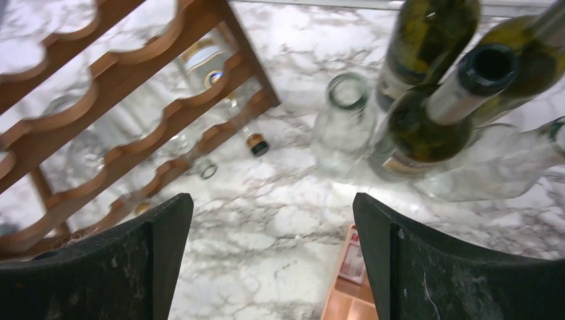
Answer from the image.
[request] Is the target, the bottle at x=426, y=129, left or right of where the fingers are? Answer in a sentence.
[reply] Relative to the gripper, the bottle at x=426, y=129 is on the right.
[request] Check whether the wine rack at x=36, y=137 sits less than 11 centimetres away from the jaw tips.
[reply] no
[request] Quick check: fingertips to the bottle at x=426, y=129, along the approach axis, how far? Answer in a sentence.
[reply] Along where the gripper points, the separation between its tips and the bottle at x=426, y=129 is 9.2 centimetres.
